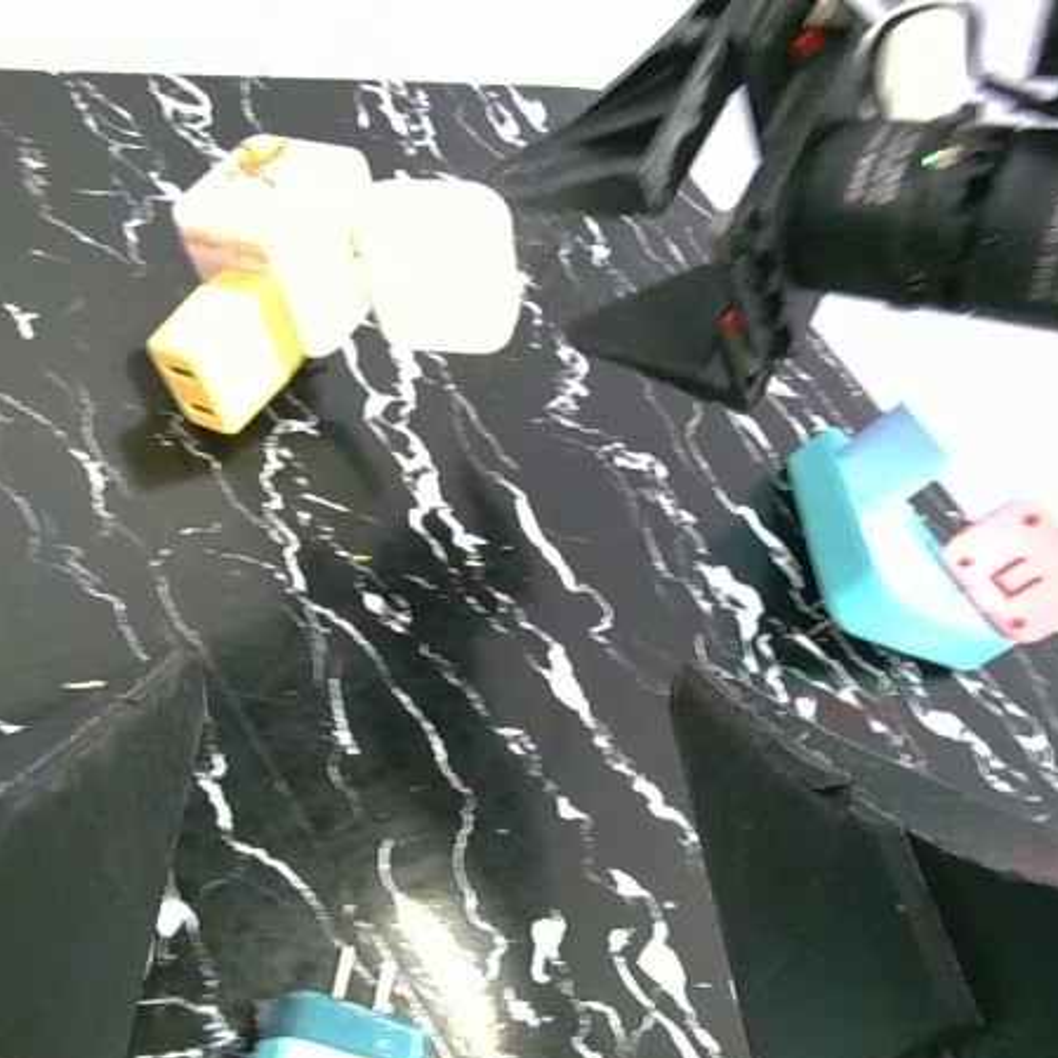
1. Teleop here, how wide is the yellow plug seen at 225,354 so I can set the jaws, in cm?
Roughly 5.4 cm.
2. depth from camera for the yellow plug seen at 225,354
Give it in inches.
Somewhere near 12.5 in.
